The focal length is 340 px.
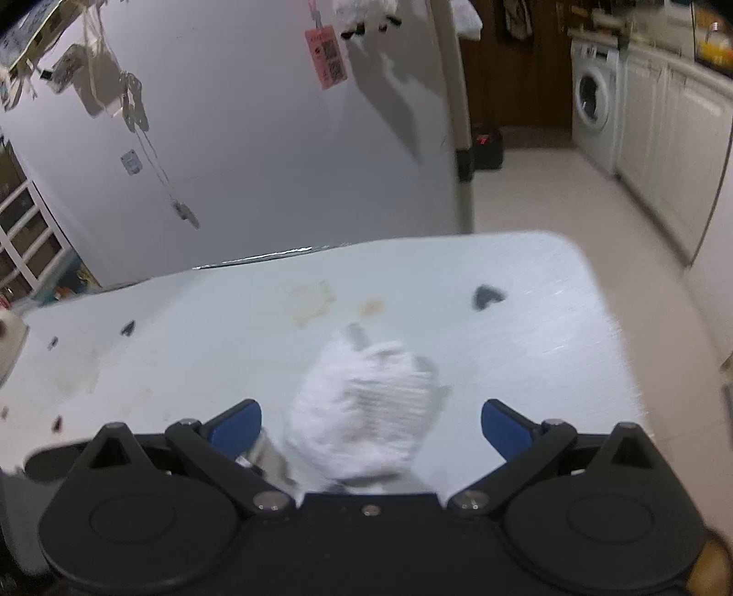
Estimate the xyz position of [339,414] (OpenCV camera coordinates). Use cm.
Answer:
(-2.0, 5.6, 19.3)

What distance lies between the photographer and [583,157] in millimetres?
1794

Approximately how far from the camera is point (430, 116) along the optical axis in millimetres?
477

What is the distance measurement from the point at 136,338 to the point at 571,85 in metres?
2.873

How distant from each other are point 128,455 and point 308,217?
0.637m

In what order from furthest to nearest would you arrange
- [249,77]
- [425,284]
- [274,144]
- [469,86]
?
[469,86] > [274,144] > [249,77] > [425,284]

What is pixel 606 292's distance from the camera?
3.620ft

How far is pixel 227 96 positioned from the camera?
1.503 feet

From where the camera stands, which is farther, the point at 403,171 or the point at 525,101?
the point at 525,101

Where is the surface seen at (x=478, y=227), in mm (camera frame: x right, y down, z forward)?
(483, -420, 1501)

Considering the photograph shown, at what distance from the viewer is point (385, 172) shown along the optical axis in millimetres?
566

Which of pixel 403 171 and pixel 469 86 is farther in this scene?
pixel 469 86

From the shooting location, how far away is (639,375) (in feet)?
2.828

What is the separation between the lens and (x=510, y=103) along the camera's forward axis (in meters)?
2.055

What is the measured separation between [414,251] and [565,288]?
5.63 inches

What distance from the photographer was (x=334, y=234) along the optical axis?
676 mm

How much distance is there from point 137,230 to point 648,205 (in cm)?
210.0

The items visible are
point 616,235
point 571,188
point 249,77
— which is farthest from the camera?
point 571,188

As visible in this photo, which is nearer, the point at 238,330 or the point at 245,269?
the point at 238,330

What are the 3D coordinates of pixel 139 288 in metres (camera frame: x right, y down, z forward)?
(-0.340, -0.042, 0.407)

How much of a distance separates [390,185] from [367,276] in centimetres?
34.3

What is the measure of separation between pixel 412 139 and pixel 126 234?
750mm

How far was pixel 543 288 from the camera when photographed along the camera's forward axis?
256 millimetres
